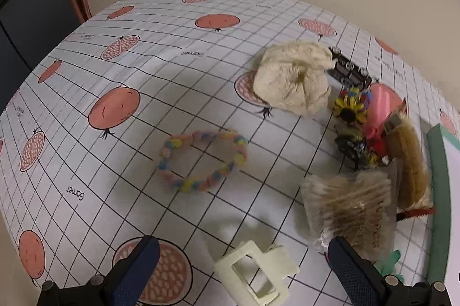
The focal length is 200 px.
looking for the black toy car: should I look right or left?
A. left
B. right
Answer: B
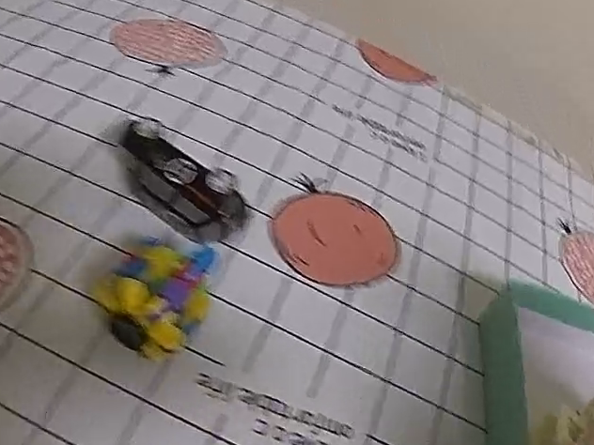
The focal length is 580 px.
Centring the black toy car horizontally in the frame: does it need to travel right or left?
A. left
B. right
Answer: B
